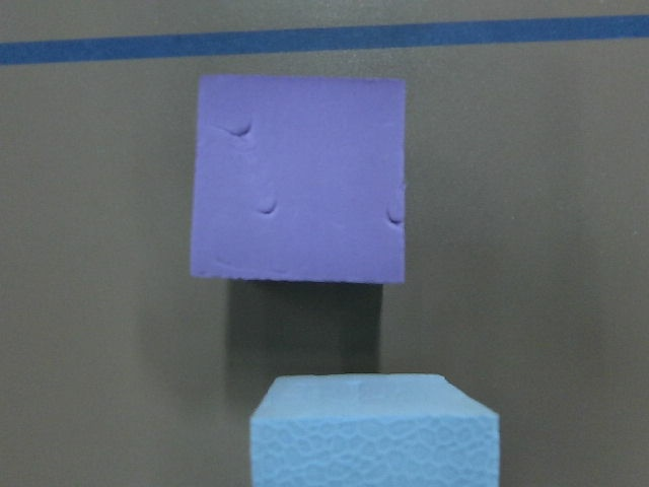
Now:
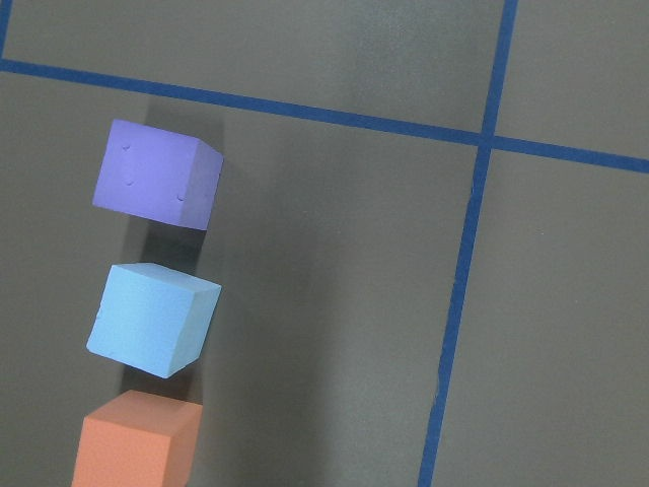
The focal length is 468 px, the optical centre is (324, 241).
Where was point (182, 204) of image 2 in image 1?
[401, 231]
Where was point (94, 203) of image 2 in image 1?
[195, 271]
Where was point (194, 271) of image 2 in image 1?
[378, 365]
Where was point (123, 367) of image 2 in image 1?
out of view
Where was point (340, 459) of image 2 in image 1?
out of view
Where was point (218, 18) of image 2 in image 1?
out of view
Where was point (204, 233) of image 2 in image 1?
[379, 291]
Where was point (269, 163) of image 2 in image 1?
[470, 134]
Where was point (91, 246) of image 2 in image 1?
[163, 360]
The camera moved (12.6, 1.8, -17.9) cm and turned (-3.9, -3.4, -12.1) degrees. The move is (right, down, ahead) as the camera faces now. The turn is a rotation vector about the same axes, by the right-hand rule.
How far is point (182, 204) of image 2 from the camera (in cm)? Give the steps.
Same point in image 1: (401, 231)
Lens distortion: small
Corrected for the turn = (401, 231) rotated by (3.9, 3.4, 12.1) degrees = (434, 219)
Disparity in x = 434 − 182 = 252 px
Pixels from centre = 434 − 324 = 110 px
Depth = (focal length × move right − pixels from centre × move ahead) / disparity = (468 × 12.6 − 110 × (-17.9)) / 252 = (5896.8 − (-1969)) / 252 = 7865.8 / 252 = 31.2 cm
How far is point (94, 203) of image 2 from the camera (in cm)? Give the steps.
Same point in image 1: (195, 271)
Lens distortion: small
Corrected for the turn = (195, 271) rotated by (3.9, 3.4, 12.1) degrees = (224, 215)
Disparity in x = 224 − 94 = 130 px
Pixels from centre = 224 − 324 = -100 px
Depth = (focal length × move right − pixels from centre × move ahead) / disparity = (468 × 12.6 − (-100) × (-17.9)) / 130 = (5896.8 − 1790) / 130 = 4106.8 / 130 = 31.6 cm
